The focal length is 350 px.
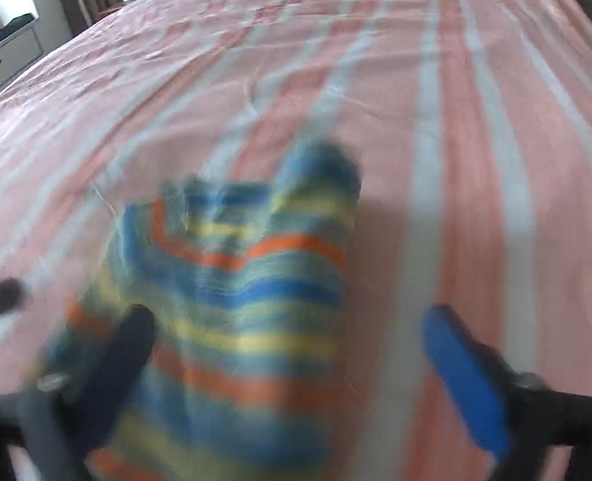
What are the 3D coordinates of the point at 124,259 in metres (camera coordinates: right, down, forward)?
(-0.124, 0.016, 0.233)

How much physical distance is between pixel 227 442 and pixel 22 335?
189 mm

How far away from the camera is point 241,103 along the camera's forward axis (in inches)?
14.72

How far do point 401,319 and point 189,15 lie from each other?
0.804m

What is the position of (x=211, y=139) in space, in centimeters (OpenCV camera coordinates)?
(-8.5, -9.9, 33.2)

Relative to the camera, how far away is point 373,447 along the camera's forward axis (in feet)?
0.515

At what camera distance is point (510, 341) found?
181 millimetres

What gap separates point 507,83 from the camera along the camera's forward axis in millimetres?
366

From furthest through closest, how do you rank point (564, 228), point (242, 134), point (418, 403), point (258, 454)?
point (242, 134), point (564, 228), point (418, 403), point (258, 454)

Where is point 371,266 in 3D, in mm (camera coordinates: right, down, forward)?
(50, 17, 227)

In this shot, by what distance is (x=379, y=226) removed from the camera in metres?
0.247

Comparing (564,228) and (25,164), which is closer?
(564,228)

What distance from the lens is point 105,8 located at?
62.70 inches

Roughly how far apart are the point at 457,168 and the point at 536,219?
0.083 m

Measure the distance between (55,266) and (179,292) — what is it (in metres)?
0.134

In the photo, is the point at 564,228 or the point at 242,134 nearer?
the point at 564,228

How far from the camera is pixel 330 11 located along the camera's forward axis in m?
0.586

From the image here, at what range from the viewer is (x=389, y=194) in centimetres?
26.5

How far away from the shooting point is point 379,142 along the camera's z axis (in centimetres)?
30.7

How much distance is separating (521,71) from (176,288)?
51.6 cm

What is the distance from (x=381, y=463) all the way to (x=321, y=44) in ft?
1.716

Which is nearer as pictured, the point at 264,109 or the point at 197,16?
the point at 264,109

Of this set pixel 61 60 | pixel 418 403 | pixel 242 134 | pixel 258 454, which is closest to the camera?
pixel 258 454
